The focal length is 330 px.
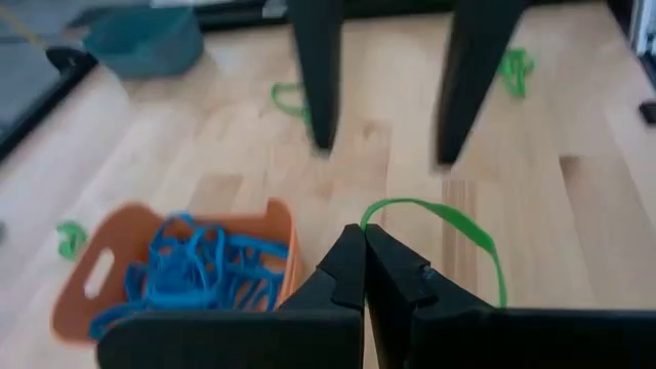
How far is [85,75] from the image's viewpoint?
1.711ft

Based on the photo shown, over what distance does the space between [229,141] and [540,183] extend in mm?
303

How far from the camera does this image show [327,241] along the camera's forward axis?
0.271 metres

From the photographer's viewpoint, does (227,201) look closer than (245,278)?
No

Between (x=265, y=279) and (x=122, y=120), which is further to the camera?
(x=122, y=120)

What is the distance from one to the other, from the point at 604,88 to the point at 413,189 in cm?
21.4

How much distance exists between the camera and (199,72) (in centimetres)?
46.7

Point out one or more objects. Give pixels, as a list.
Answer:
- green rubber band (464, 222)

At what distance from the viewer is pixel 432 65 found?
0.381m

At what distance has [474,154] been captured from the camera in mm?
295

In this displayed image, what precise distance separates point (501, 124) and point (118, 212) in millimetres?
336

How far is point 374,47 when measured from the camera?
16.62 inches

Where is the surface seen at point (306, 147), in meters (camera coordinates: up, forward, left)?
(0.041, 0.339, 0.024)

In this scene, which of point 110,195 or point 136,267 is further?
point 110,195

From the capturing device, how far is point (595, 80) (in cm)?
32.1

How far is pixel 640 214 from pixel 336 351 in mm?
299

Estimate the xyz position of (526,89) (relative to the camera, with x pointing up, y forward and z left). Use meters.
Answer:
(0.098, 0.330, -0.196)

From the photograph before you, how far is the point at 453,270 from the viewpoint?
0.237 m
